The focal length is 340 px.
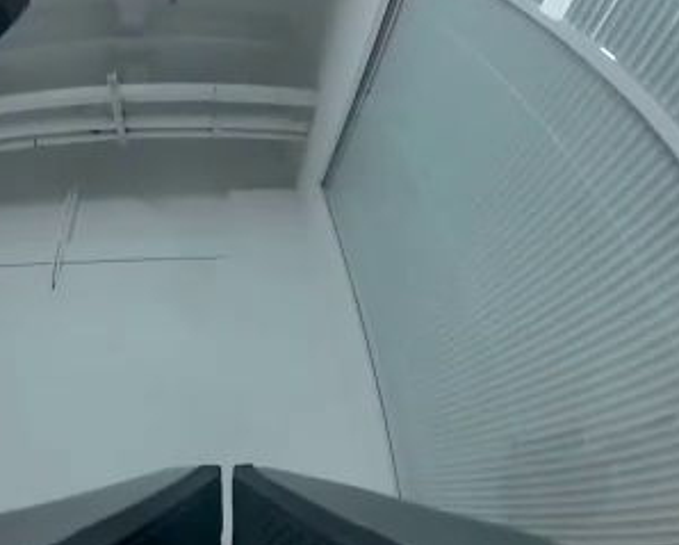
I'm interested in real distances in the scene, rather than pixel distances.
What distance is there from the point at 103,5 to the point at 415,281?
2.457 meters

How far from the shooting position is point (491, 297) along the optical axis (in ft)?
2.746

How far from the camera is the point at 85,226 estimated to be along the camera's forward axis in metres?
1.471

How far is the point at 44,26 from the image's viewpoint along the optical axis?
1.433 m

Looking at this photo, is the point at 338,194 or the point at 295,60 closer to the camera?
the point at 338,194

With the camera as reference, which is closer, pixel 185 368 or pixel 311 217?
pixel 185 368

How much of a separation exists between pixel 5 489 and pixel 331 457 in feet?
4.413

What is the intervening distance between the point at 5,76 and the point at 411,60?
244.3 cm

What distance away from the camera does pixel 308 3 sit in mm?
1693

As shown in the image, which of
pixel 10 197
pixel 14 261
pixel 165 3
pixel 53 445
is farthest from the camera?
pixel 165 3

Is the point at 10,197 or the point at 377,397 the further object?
the point at 10,197

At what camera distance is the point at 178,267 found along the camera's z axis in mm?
1533

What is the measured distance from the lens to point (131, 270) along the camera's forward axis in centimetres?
144.0

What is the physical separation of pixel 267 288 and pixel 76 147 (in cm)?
161.4

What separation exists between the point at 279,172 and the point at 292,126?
0.385 meters

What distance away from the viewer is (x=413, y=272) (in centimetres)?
111.8

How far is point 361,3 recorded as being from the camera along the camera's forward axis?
122.3 centimetres

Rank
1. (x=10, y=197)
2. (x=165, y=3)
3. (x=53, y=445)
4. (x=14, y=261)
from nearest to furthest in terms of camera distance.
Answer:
(x=53, y=445) < (x=14, y=261) < (x=10, y=197) < (x=165, y=3)

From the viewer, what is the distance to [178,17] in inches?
71.83

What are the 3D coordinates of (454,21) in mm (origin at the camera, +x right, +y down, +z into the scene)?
(344, -656, 852)

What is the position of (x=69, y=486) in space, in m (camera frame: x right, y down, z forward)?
(-0.963, 0.830, 0.882)

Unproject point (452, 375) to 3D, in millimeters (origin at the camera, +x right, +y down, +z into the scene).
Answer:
(314, 270, 945)

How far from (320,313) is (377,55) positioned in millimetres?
1098
